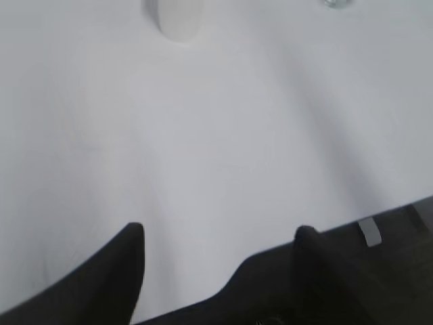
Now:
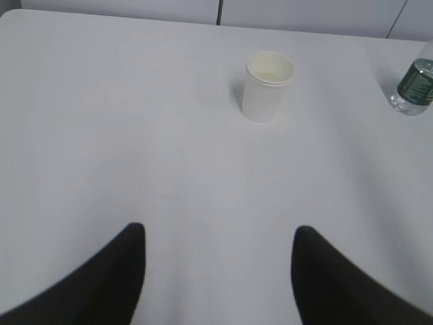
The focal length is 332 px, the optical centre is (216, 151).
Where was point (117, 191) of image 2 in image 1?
[35, 161]
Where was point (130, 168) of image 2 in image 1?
[45, 129]
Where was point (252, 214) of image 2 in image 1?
[195, 155]
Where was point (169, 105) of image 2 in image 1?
[74, 41]
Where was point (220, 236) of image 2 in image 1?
[166, 185]
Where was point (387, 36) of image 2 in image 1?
out of view
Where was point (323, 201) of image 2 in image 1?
[265, 124]
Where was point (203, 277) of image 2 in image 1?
[155, 233]
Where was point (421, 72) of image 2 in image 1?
out of view
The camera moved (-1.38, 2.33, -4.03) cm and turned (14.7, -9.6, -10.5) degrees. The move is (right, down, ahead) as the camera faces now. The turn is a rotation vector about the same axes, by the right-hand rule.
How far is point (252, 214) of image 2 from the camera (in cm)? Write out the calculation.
Same point in image 1: (195, 155)
Lens distortion: small
Without the rotation = (195, 155) rotated by (-14.7, 9.6, 10.5) degrees = (243, 243)
Disparity in y = 243 - 214 = 29 px
Pixels from centre = 243 - 151 = 92 px
Depth = (focal length × move down - pixels from centre × move ahead) / disparity = (332 × 2.33 - 92 × (-4.03)) / 29 = (773.56 - (-370.76)) / 29 = 1144.32 / 29 = 39.5 cm
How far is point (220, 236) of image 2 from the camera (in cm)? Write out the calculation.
Same point in image 1: (166, 185)
Lens distortion: small
Without the rotation = (166, 185) rotated by (-14.7, 9.6, 10.5) degrees = (207, 269)
Disparity in y = 269 - 236 = 33 px
Pixels from centre = 269 - 151 = 118 px
Depth = (focal length × move down - pixels from centre × move ahead) / disparity = (332 × 2.33 - 118 × (-4.03)) / 33 = (773.56 - (-475.54)) / 33 = 1249.1 / 33 = 37.9 cm
